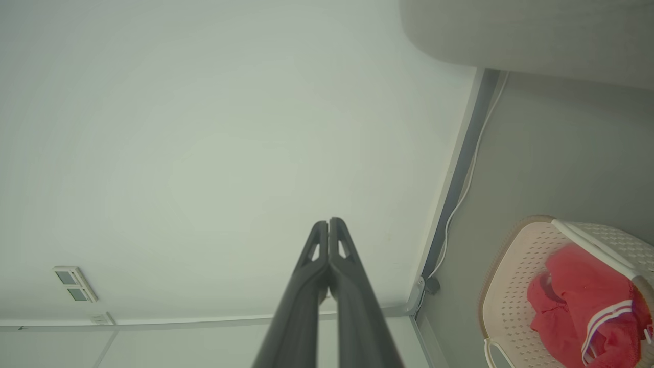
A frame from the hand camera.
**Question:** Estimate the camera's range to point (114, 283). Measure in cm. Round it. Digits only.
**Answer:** 86

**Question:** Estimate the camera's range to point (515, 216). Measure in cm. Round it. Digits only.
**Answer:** 59

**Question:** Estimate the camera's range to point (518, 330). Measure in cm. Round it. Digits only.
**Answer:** 50

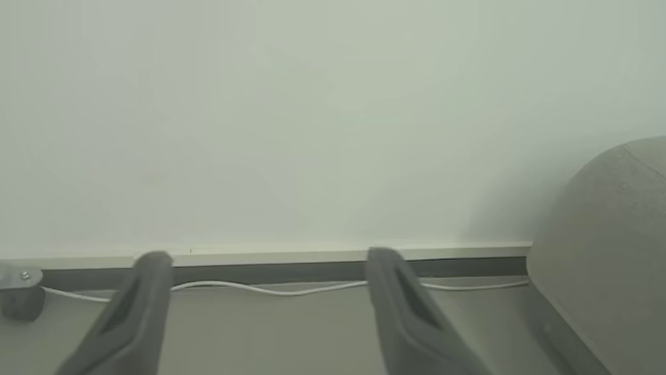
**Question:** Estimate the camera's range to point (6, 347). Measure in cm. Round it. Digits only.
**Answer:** 64

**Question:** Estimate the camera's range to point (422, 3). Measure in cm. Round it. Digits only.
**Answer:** 66

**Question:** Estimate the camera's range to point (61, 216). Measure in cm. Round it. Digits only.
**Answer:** 70

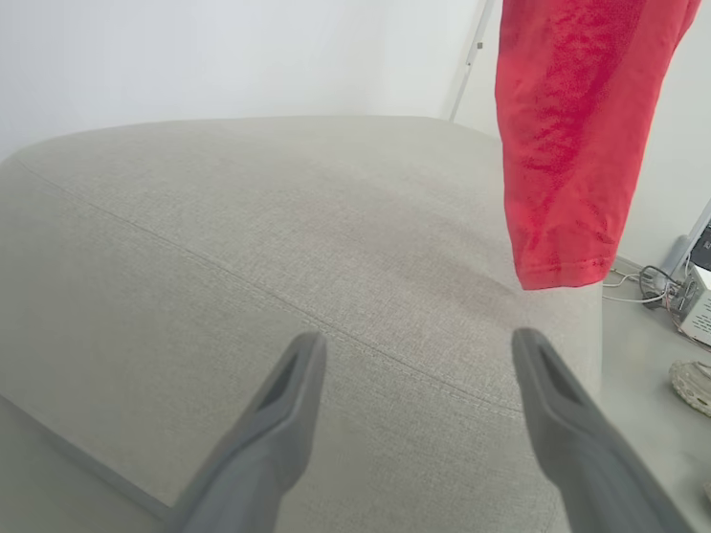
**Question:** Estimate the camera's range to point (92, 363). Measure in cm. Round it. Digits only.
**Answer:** 39

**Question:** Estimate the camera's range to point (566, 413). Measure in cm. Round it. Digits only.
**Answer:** 7

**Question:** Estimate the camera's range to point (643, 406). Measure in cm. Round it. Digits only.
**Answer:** 87

